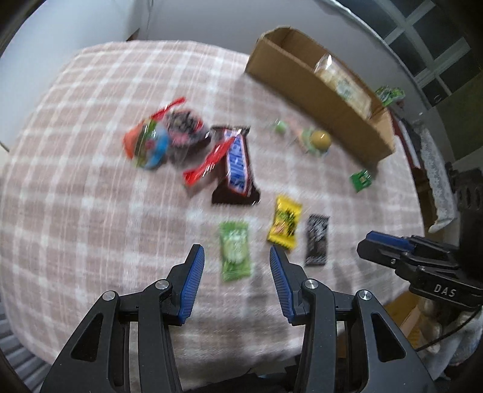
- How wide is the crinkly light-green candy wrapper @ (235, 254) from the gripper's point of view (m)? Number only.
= 0.024
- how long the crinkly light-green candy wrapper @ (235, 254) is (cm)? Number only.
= 5.0
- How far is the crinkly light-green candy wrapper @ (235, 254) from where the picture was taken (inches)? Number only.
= 5.8
